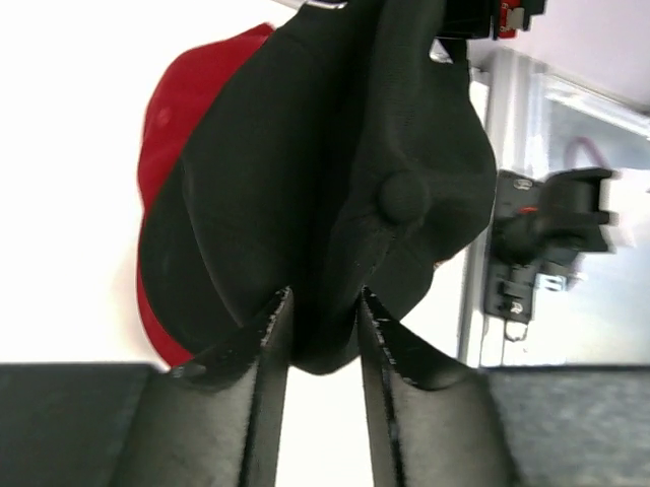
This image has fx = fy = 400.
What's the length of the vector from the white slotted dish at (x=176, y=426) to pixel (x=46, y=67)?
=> no white slotted dish in view
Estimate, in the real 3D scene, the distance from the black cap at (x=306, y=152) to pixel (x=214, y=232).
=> 4.7 cm
